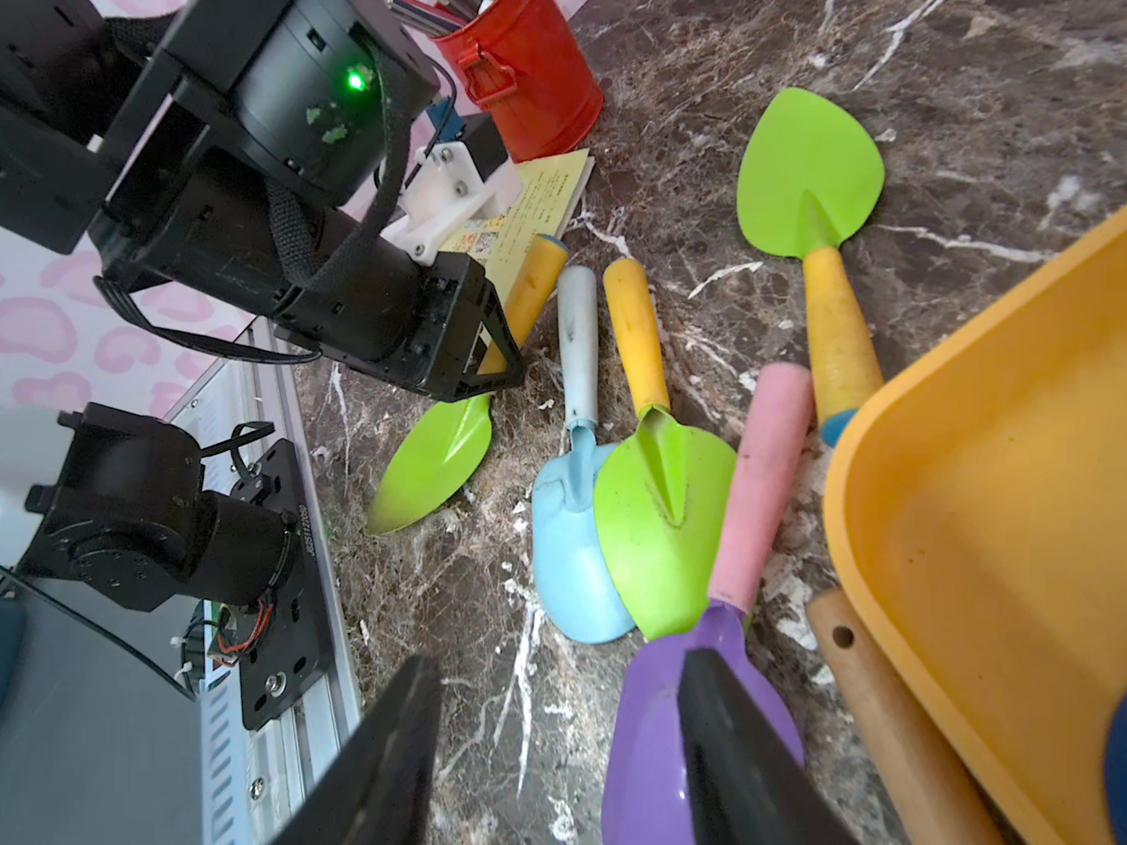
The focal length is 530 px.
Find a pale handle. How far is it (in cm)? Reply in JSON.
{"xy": [578, 279], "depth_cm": 32.2}
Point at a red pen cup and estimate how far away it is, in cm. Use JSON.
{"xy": [516, 58], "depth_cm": 37.2}
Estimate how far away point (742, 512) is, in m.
0.213
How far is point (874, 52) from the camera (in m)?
0.313
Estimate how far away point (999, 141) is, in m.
0.251
